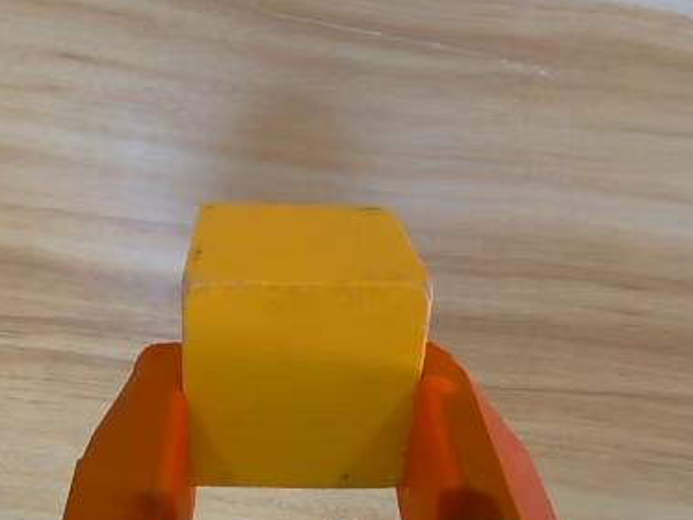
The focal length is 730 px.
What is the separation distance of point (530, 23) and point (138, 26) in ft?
0.342

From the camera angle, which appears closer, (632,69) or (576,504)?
(632,69)

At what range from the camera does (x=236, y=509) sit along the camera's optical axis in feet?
0.801

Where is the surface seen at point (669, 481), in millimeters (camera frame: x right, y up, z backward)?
(111, -77, -258)

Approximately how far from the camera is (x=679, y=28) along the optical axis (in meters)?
0.210

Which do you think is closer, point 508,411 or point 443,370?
point 443,370

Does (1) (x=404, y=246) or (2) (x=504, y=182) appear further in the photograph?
(2) (x=504, y=182)

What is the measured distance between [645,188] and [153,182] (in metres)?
0.142

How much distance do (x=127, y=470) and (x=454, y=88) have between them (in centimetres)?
14.6

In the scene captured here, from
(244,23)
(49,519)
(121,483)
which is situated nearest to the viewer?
(121,483)

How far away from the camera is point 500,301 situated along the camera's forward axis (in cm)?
23.0

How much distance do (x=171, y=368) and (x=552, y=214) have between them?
136mm

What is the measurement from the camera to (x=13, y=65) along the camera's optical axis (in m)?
0.193

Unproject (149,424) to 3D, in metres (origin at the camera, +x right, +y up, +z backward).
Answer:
(-0.031, -0.026, -0.111)

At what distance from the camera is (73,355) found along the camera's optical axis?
0.724ft

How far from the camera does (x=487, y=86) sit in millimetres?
209

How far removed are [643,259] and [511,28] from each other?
8.0cm

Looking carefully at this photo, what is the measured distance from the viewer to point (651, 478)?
257 millimetres

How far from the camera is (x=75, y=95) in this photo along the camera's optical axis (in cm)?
19.7

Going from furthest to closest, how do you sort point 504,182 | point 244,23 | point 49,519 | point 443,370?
point 49,519
point 504,182
point 244,23
point 443,370

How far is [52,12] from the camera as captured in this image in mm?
191

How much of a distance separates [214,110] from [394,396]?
0.110m

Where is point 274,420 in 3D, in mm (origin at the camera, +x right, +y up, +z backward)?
(-13, -28, -125)
